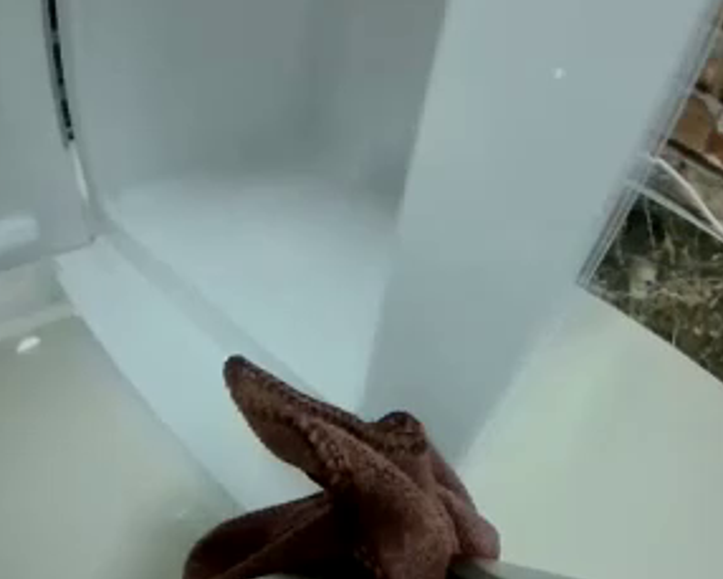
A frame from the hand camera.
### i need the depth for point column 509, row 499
0.192 m.

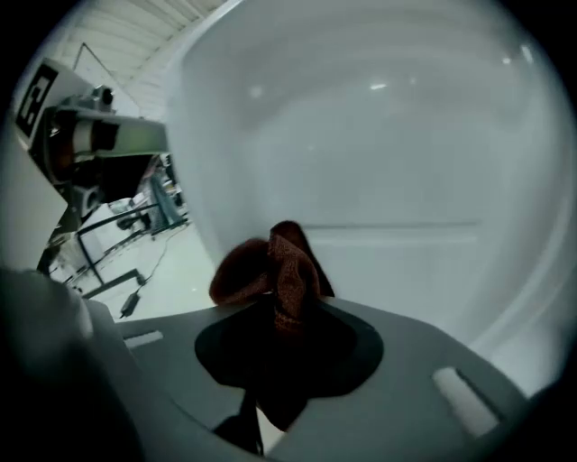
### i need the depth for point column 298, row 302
0.088 m.

